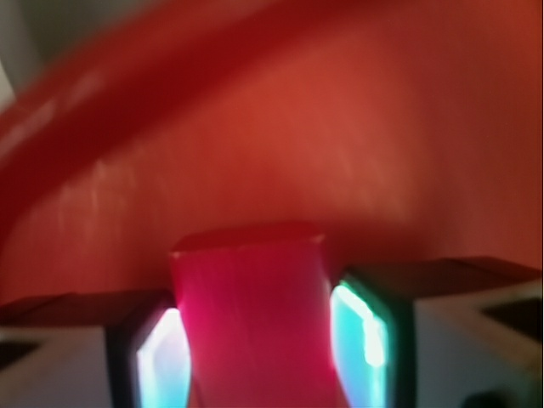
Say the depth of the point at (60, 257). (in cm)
8.0
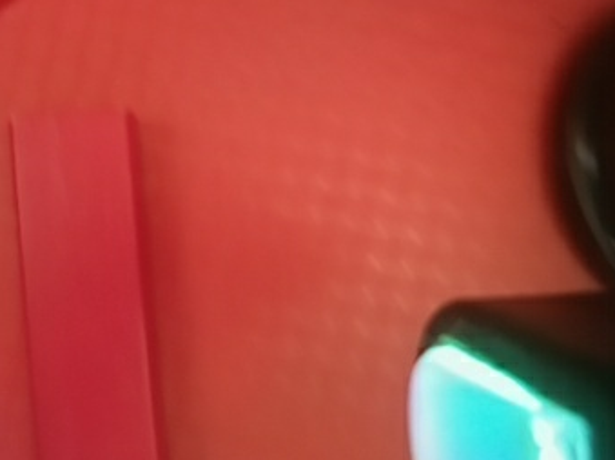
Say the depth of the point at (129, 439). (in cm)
13.1
